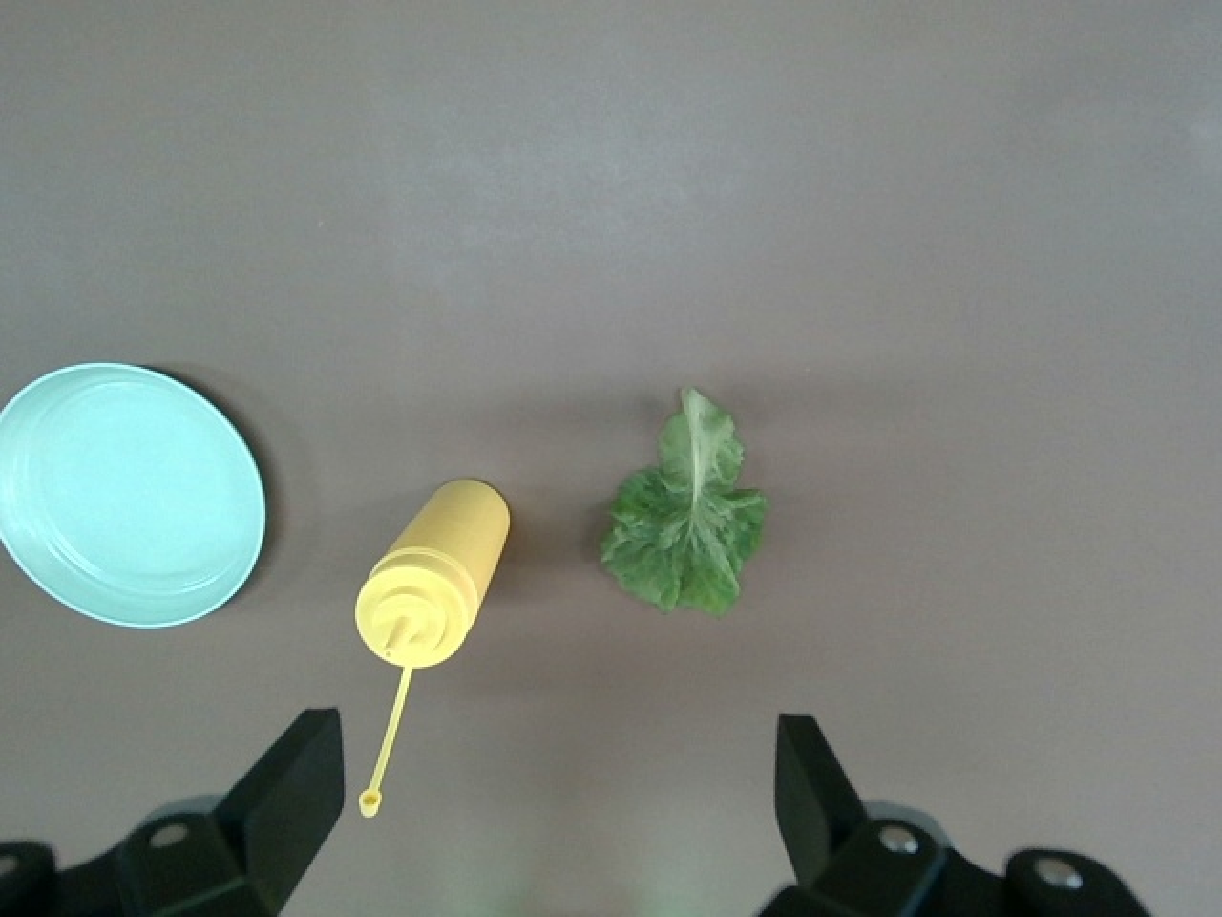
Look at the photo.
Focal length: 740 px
**Question:** Fingers open to 1.9 in. Is the leaf too wide for them? Reply YES or NO.
**Answer:** YES.

**Question:** Which direction, right or left, gets the leaf over to the mint green plate located at x=134, y=507?
**Answer:** Left.

**Question:** Consider the yellow squeeze bottle. Is the leaf to its right or its left in the image?
**Answer:** Right.

